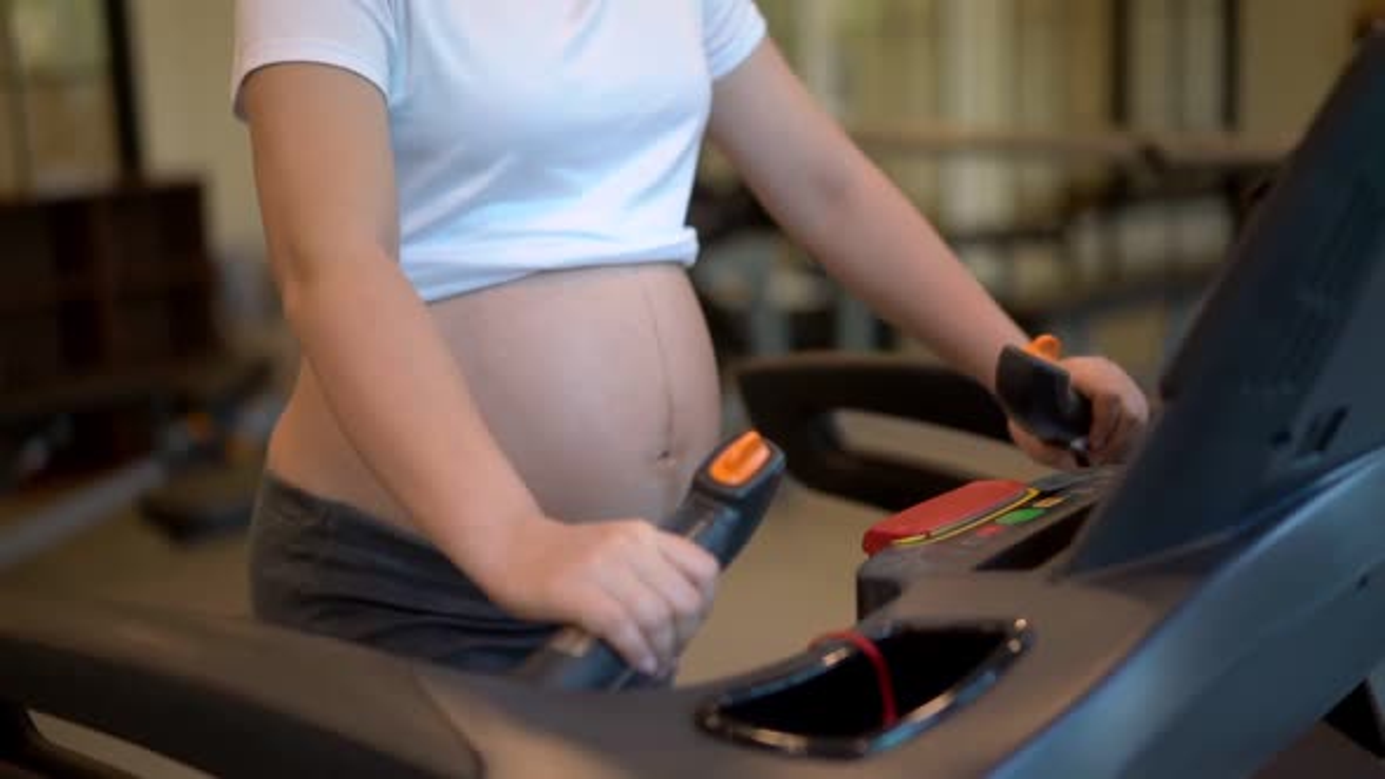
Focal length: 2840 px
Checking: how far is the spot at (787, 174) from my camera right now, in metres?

2.15 metres

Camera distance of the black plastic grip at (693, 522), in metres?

1.55 metres

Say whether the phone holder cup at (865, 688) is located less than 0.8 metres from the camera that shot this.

no

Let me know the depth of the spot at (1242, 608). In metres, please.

1.58 metres

